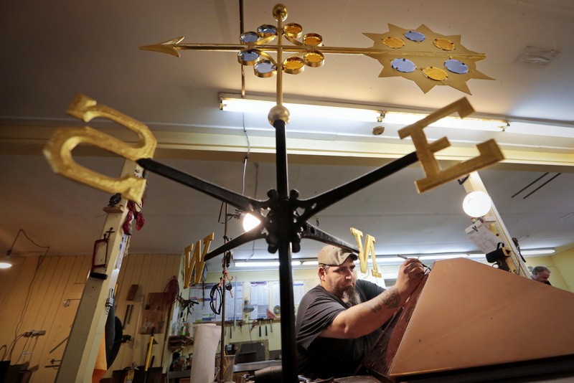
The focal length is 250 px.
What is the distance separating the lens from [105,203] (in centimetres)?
405

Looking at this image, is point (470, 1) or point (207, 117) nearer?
point (470, 1)

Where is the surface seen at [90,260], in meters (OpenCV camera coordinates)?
(-5.04, 1.77, 6.38)

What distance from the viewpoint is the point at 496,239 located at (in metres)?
2.42

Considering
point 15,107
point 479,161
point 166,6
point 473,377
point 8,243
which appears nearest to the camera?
point 479,161

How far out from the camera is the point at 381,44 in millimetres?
941

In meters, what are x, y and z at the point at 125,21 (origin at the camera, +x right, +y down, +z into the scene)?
(-1.17, -1.22, 1.80)

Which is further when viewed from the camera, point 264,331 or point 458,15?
point 264,331

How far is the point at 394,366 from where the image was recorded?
58 centimetres

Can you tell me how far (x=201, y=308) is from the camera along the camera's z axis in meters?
7.16

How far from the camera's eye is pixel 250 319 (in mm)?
7375

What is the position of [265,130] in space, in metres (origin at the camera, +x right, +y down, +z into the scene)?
(-0.24, -0.69, 2.82)

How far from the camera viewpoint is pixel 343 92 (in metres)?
2.45

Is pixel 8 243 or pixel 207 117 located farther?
pixel 8 243

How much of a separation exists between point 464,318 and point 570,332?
0.22 meters

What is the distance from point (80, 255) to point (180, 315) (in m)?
3.00

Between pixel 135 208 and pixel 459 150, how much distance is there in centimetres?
387

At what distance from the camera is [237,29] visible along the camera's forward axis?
189 centimetres

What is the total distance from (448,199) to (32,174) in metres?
6.49

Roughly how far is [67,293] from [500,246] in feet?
27.7

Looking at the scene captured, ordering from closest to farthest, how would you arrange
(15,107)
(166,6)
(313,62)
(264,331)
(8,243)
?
1. (313,62)
2. (166,6)
3. (15,107)
4. (8,243)
5. (264,331)

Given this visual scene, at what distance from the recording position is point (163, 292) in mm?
6148

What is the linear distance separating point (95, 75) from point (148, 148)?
2.32 m
